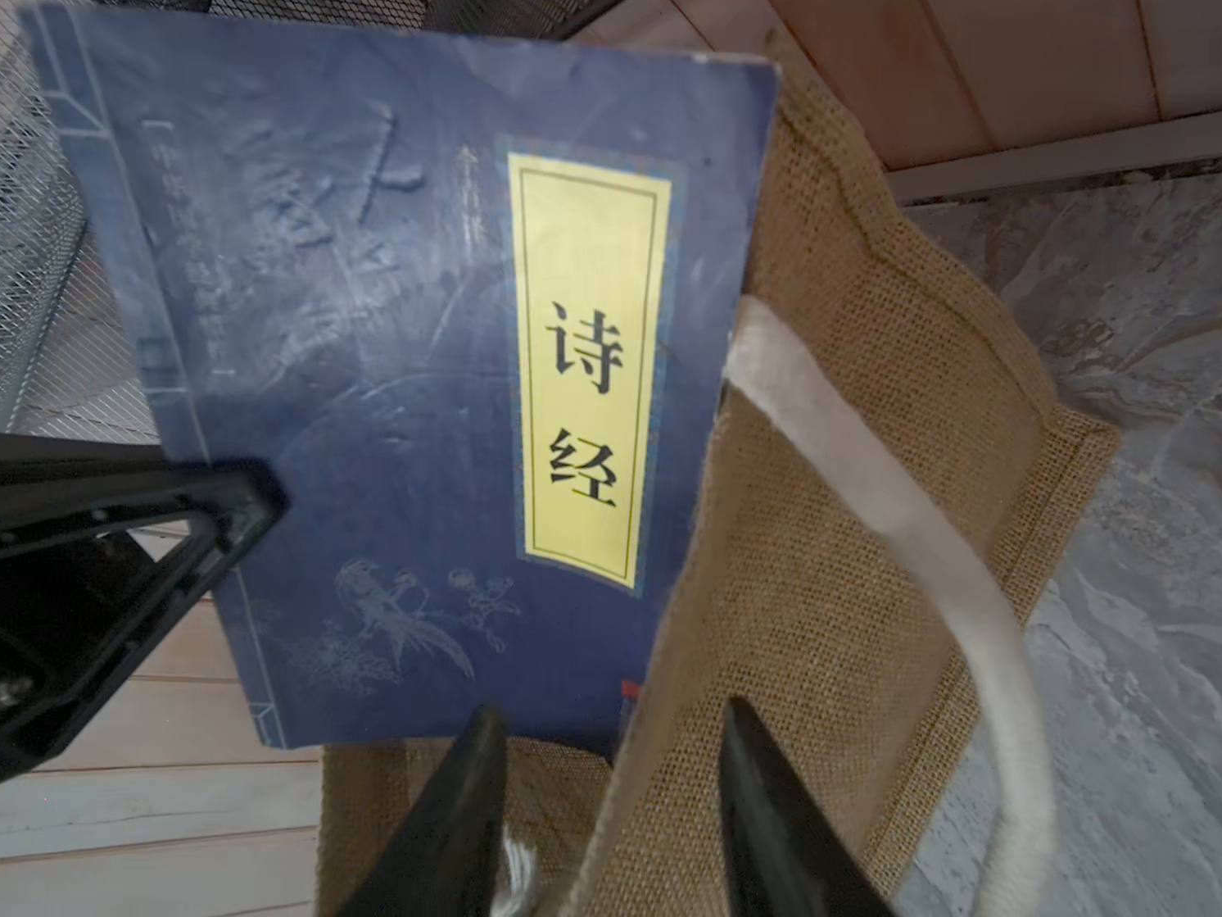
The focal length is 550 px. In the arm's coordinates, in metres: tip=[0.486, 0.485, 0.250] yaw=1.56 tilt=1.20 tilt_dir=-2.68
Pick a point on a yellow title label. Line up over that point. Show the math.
Yellow title label: pixel (590, 259)
Going straight down, the gripper lands at: (1051, 750)
Gap right in the image: about 0.021 m (measured in the arm's xy plane; from this camera angle, the point appears left of the landing spot)
Gap up in the image: about 0.070 m
Image right, in the arm's axes = (cos(yaw), sin(yaw)) = (cos(1.56), sin(1.56)) = (0.011, 1.000)
Image up, in the arm's axes = (-sin(yaw), cos(yaw)) = (-1.000, 0.011)
Move = gap right * image right + gap up * image up = 0.021 * (0.011, 1.000) + 0.070 * (-1.000, 0.011) = (-0.070, 0.022) m
Target = tip + move = (0.486, 0.485) + (-0.070, 0.022) = (0.416, 0.507) m
Distance to move = sqrt((-0.070)^2 + 0.022^2) = 0.073 m
Lined up before moving (within 0.02 m)? 0.073 >= 0.02, so no
